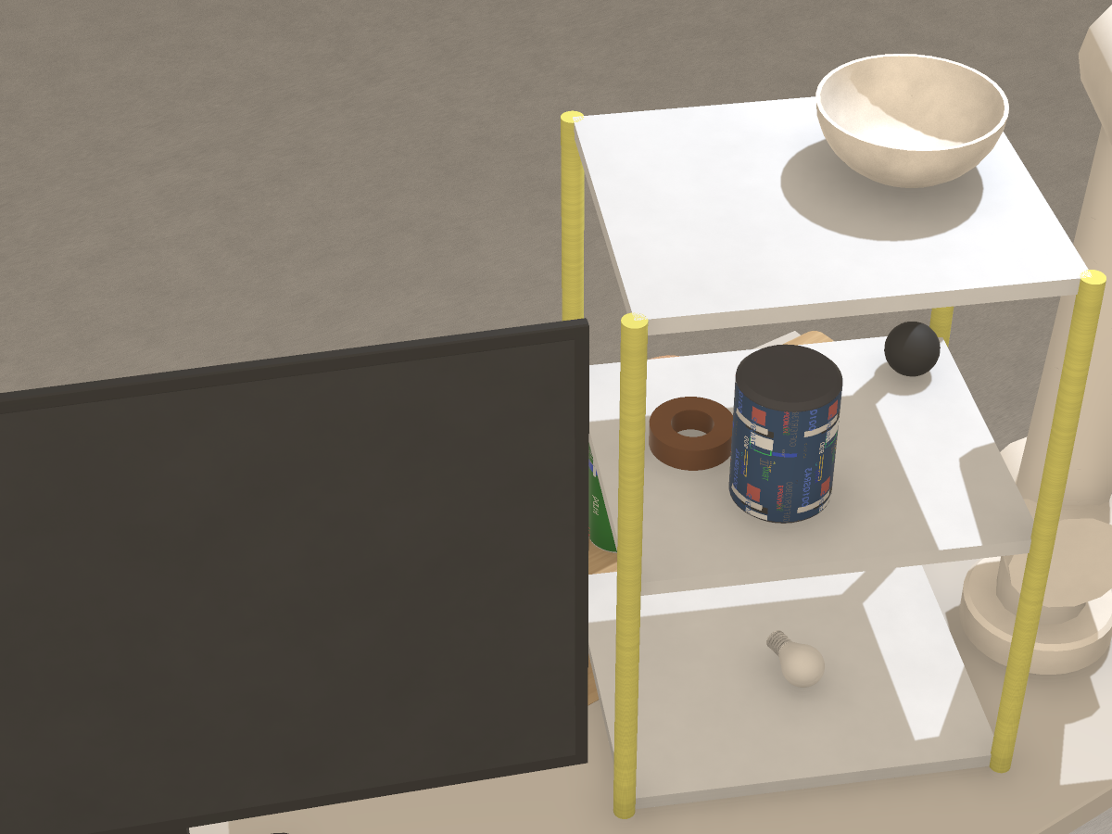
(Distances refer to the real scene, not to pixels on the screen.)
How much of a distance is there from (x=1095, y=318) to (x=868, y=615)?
1.511 ft

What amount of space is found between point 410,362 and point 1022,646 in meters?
0.570

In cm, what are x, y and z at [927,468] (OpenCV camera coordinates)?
(27.3, 3.8, 150.7)

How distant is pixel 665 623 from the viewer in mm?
1702

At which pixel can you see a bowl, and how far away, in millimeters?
(910,118), 1436 millimeters

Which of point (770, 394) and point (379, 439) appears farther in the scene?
point (770, 394)

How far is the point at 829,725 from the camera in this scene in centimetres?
161.2

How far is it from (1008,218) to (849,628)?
0.459 meters

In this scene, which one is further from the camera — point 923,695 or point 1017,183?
point 923,695

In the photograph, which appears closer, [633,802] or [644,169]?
[644,169]

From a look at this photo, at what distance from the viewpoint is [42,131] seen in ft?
11.787

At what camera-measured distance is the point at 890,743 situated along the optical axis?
159.7 centimetres

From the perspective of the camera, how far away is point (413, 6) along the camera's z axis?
394.2cm

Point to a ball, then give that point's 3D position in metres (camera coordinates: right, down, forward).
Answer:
[912,348], at (0.272, -0.052, 1.564)

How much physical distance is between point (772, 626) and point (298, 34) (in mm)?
2431

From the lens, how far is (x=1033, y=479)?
5.228ft

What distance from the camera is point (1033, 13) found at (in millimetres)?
3904

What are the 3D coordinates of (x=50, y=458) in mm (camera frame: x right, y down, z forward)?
(-288, 24, 1169)

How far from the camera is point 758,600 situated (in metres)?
1.722
